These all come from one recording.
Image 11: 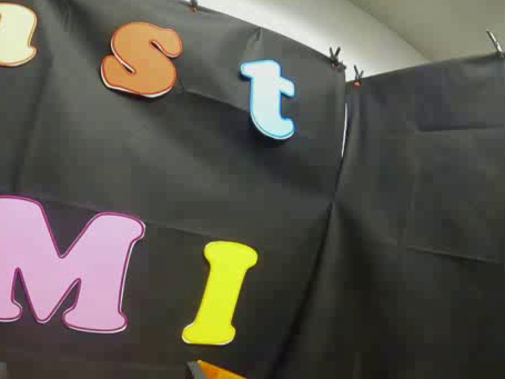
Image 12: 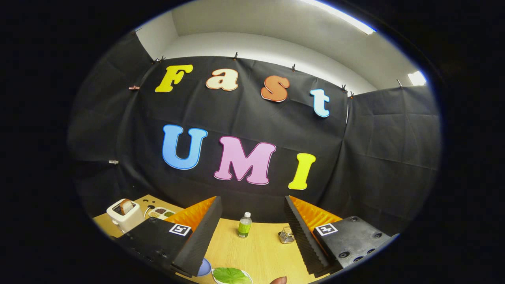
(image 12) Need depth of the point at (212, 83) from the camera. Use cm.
76.5 cm
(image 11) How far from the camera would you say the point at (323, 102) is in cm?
117.1 cm
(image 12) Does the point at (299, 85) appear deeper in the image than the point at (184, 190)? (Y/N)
Y
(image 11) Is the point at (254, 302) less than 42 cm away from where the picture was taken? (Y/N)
N
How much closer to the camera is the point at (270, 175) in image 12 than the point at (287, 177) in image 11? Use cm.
22.1 cm
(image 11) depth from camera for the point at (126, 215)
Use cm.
76.0 cm
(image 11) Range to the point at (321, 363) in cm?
95.2 cm
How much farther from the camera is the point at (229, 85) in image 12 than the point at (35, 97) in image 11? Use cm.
10.7 cm
